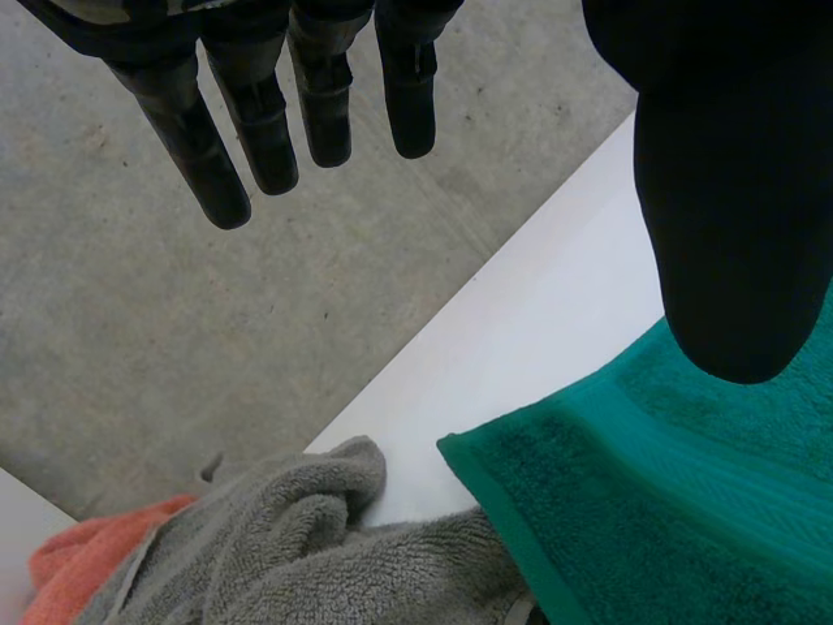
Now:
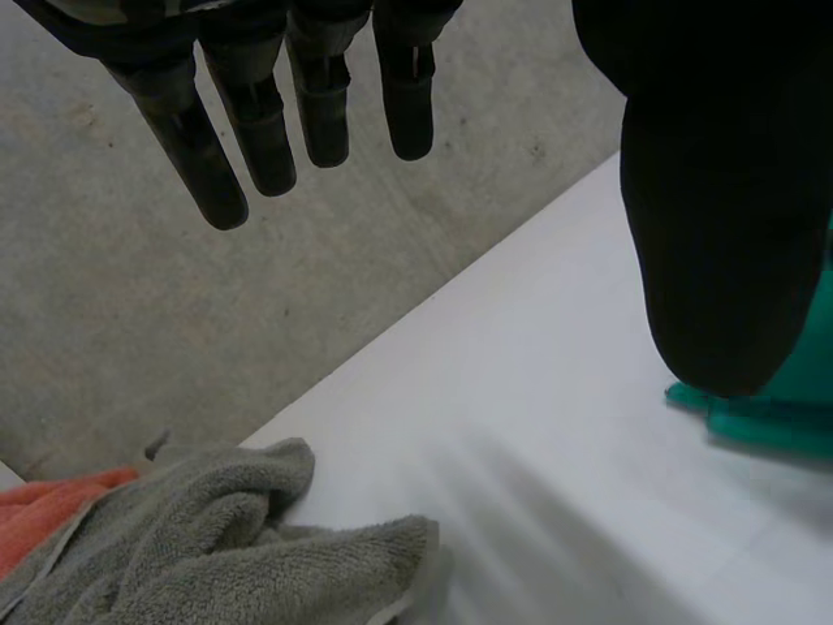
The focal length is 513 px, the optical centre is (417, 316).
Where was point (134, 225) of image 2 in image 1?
[159, 244]
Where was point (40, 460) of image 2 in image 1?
[94, 500]
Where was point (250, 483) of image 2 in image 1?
[325, 484]
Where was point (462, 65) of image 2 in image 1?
[471, 33]
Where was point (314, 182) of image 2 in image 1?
[336, 175]
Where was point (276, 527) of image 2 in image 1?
[360, 530]
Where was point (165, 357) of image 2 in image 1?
[208, 377]
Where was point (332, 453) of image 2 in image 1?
[402, 447]
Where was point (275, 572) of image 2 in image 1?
[386, 567]
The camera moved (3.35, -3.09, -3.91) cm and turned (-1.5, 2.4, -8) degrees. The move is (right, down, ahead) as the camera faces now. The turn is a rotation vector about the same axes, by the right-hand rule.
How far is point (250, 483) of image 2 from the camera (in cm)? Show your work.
Same point in image 1: (325, 484)
Lens distortion: small
Corrected for the turn = (325, 484) rotated by (1.5, -2.4, 8) degrees = (282, 455)
Shift in x = 282 - 250 = 32 px
Pixels from centre = 282 - 417 = -135 px
Depth = (focal length * move right - pixels from centre * move ahead) / shift = (513 * 3.35 - (-135) * (-3.91)) / 32 = (1718.55 - 527.85) / 32 = 1190.7 / 32 = 37.2 cm
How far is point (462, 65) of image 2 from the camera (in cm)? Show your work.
Same point in image 1: (471, 33)
Lens distortion: small
Corrected for the turn = (471, 33) rotated by (1.5, -2.4, 8) degrees = (490, 26)
Shift in y = 26 - 65 = -39 px
Pixels from centre = 26 - 316 = -290 px
Depth = (focal length * move down - pixels from centre * move ahead) / shift = (513 * (-3.09) - (-290) * (-3.91)) / (-39) = (-1585.17 - 1133.9) / (-39) = -2719.07 / (-39) = 69.7 cm
